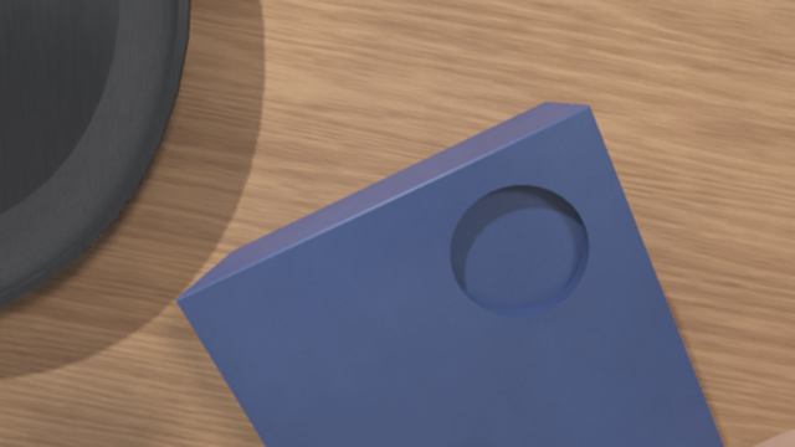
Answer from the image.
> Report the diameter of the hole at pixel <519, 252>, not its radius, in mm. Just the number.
35
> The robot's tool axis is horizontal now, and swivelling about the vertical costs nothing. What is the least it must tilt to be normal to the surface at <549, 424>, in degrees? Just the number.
90
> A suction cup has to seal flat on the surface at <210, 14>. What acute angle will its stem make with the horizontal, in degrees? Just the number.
90
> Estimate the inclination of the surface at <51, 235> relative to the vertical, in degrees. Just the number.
67
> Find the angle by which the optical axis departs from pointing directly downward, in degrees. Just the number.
14
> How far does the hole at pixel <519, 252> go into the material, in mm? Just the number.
4
